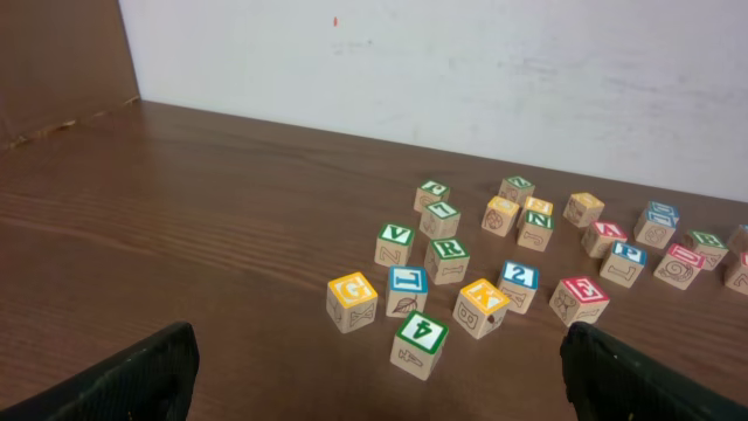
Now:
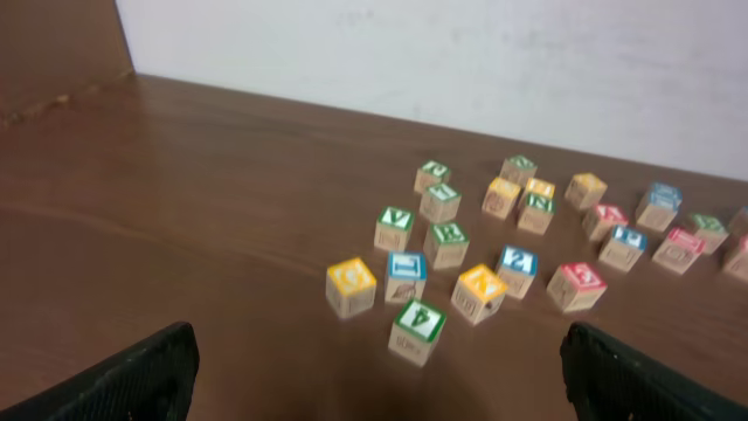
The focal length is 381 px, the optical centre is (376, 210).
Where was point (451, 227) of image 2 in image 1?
[451, 243]
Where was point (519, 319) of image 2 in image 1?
[522, 334]
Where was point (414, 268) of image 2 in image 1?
[415, 282]
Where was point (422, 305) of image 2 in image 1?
[424, 318]
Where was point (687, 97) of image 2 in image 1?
[677, 120]
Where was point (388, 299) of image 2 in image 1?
[389, 314]
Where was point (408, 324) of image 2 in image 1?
[410, 336]
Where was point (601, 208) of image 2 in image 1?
[599, 225]
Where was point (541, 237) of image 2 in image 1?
[542, 253]
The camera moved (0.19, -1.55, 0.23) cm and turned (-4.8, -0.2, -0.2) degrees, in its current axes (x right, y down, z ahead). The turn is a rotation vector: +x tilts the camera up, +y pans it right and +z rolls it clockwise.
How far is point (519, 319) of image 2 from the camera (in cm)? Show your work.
Same point in image 1: (522, 334)
Lens distortion: small
Corrected for the turn = (522, 334) rotated by (4.8, 0.2, 0.2) degrees = (520, 300)
Shift in y = 300 - 319 = -19 px
Pixels from centre = 300 - 210 = 90 px
Depth = (focal length · move down - pixels from centre · move ahead) / shift = (381 · (-1.55) - 90 · 0.23) / (-19) = (-590.55 - 20.7) / (-19) = -611.25 / (-19) = 32.2 cm
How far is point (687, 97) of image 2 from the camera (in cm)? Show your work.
Same point in image 1: (677, 120)
Lens distortion: small
Corrected for the turn = (677, 120) rotated by (4.8, 0.2, 0.2) degrees = (687, 86)
Shift in y = 86 - 97 = -11 px
Pixels from centre = 86 - 210 = -124 px
Depth = (focal length · move down - pixels from centre · move ahead) / shift = (381 · (-1.55) - (-124) · 0.23) / (-11) = (-590.55 - (-28.52)) / (-11) = -562.03 / (-11) = 51.1 cm
